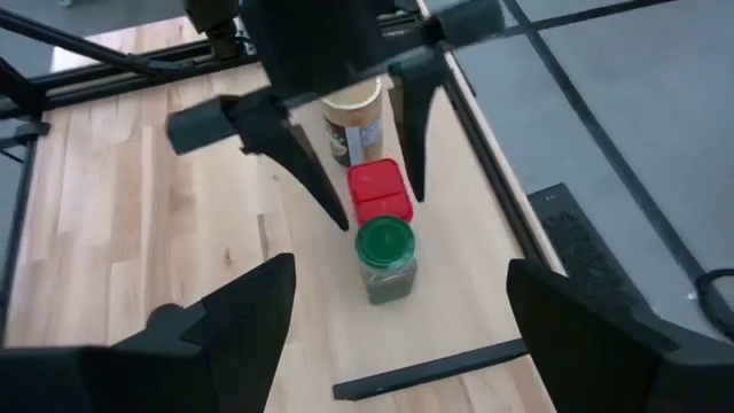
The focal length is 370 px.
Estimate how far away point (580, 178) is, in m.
1.530
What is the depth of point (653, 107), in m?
1.675
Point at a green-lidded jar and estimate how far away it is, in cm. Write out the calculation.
Position in the image: (385, 239)
Edge pixels: (362, 264), (414, 251)
Span in pixels = sqrt((414 - 362)**2 + (264 - 251)**2) = 54 px
Actual span ~ 3.9 cm
Depth = focal length * actual span / span in pixels = 370 * 3.9 / 54 = 26.7 cm
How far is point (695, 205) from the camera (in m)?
1.444
